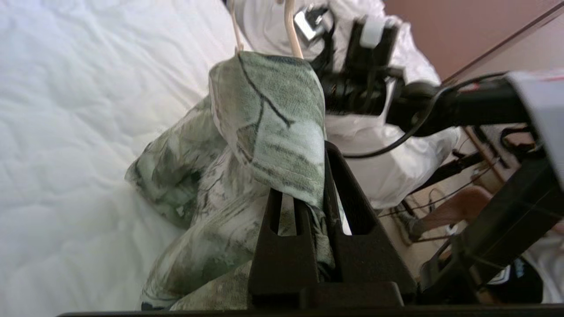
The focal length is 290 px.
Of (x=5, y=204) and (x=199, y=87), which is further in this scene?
(x=199, y=87)

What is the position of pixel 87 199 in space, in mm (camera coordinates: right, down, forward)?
(-266, 52, 386)

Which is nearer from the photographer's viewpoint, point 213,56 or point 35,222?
point 35,222

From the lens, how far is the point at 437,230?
186.9cm

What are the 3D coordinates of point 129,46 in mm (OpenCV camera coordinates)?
(-277, -209, 512)

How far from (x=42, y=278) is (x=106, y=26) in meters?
0.416

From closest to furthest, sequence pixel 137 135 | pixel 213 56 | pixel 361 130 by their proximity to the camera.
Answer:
pixel 137 135
pixel 213 56
pixel 361 130

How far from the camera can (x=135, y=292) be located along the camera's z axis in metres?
0.362

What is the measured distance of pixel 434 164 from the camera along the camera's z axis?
1239 millimetres

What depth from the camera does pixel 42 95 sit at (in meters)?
0.404

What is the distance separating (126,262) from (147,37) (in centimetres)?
41.0

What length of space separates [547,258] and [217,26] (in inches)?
57.96

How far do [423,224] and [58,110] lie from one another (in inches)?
73.55

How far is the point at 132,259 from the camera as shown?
1.252ft

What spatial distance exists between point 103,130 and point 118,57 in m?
0.146

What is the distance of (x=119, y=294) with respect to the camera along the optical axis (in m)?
0.355

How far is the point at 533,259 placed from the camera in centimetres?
115.6

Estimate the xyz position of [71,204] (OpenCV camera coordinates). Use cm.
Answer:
(-28.0, 5.7, 37.4)

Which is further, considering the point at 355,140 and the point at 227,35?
the point at 355,140

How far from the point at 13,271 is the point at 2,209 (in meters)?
0.076

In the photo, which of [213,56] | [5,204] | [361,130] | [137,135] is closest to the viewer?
[5,204]

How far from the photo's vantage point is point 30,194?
1.167 ft

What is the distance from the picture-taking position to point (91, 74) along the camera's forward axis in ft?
1.487
